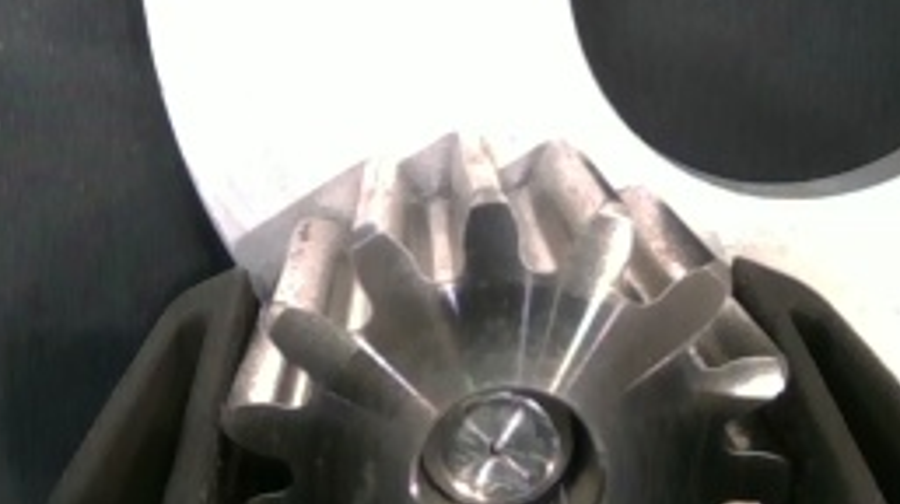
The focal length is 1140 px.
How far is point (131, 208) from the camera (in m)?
0.133
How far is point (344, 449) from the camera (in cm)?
10.0
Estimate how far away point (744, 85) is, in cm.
12.4
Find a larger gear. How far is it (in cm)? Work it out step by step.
Location: (509, 379)
Endpoints: (252, 348), (766, 500)
Size in the image = sqrt((766 - 252)**2 + (500 - 348)**2) = 536 px
True size ~ 4.7 cm
Depth = focal length * true size / size in the image = 1140 * 4.7 / 536 = 10.0 cm
